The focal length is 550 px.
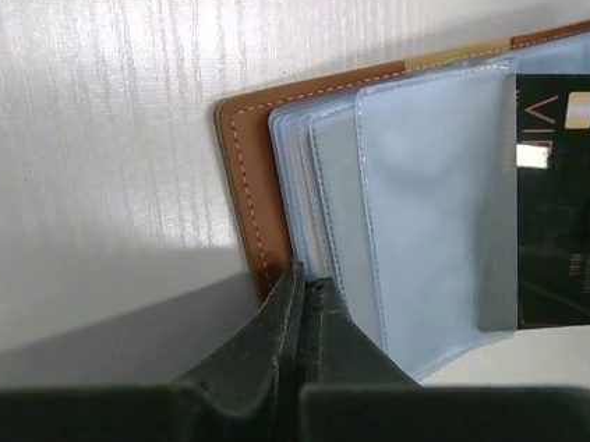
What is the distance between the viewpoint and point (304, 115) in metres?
0.14

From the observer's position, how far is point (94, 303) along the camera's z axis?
123 millimetres

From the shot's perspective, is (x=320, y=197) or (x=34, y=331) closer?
(x=34, y=331)

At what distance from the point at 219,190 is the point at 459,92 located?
74 mm

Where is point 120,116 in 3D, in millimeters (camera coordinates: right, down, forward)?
(-38, -23, 121)

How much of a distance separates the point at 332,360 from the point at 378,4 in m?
0.12

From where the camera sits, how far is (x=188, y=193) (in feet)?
0.44

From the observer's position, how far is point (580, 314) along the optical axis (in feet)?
0.58

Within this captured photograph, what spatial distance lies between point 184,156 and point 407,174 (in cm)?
6.2

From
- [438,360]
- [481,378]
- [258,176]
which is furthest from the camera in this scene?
[481,378]

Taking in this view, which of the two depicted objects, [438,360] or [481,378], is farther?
[481,378]

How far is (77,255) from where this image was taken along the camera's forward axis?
0.392ft

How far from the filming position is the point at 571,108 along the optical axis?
159 millimetres

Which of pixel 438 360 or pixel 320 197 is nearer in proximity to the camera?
pixel 320 197

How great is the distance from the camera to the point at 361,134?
143 millimetres

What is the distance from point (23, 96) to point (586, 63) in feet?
0.55

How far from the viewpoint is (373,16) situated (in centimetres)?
16.1

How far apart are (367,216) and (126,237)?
2.48 inches

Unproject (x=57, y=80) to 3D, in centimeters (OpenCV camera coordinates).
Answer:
(-4.7, -2.8, 11.3)

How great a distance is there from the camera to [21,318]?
11.5cm

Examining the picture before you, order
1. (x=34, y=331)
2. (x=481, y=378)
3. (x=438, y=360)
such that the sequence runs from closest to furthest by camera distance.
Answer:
1. (x=34, y=331)
2. (x=438, y=360)
3. (x=481, y=378)

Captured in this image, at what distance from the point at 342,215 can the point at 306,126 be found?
2.6 centimetres

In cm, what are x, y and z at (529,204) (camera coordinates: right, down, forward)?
(7.5, -0.5, 16.8)
